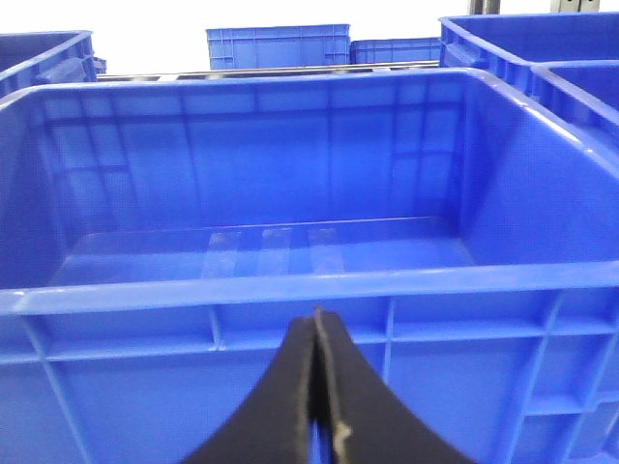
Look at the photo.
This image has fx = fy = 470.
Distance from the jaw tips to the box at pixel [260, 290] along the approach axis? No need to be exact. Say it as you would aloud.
Five centimetres
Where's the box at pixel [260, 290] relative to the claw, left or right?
Left
